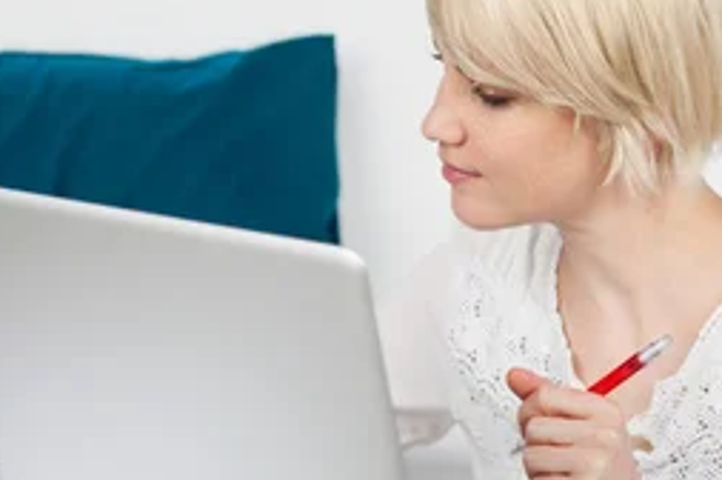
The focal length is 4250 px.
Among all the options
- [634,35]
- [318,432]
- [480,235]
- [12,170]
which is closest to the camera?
[318,432]

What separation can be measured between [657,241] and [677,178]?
0.09m

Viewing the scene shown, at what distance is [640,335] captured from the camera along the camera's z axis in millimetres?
2352

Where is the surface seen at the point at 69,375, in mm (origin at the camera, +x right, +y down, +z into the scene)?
(-121, 56, 1770)

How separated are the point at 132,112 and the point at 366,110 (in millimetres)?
286

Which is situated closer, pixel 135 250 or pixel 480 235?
pixel 135 250

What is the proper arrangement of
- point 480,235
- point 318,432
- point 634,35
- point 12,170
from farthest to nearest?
point 12,170 → point 480,235 → point 634,35 → point 318,432

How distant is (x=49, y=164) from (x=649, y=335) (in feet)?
3.37

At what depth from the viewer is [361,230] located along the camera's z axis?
11.5 ft

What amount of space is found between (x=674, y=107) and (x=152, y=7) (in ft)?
4.89

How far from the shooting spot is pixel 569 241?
7.80ft

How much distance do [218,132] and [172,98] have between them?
0.16 ft

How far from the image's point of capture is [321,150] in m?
3.40

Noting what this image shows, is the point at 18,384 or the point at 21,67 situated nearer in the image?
the point at 18,384

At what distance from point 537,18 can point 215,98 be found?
4.11 feet

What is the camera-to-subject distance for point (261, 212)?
3319 millimetres

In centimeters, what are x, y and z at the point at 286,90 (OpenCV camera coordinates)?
(-6, -12, 340)

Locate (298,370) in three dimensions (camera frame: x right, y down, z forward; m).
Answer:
(-0.02, 0.05, 1.62)

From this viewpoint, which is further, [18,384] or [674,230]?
[674,230]

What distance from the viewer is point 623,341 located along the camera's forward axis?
237 cm

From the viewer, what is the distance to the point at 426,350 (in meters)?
2.68

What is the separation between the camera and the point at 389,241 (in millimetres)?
3513

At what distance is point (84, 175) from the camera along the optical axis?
3292 mm
